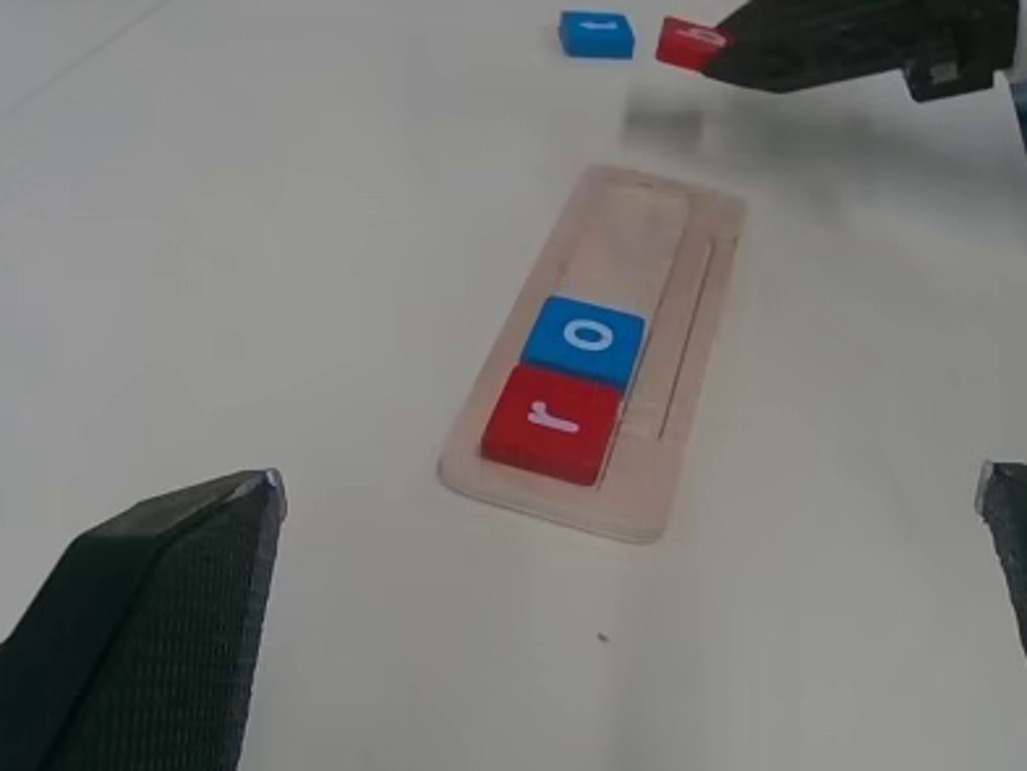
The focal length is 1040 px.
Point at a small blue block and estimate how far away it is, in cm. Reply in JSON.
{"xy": [581, 338], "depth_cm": 29.1}
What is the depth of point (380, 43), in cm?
41.8
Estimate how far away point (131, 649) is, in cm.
6.9
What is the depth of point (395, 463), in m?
0.254
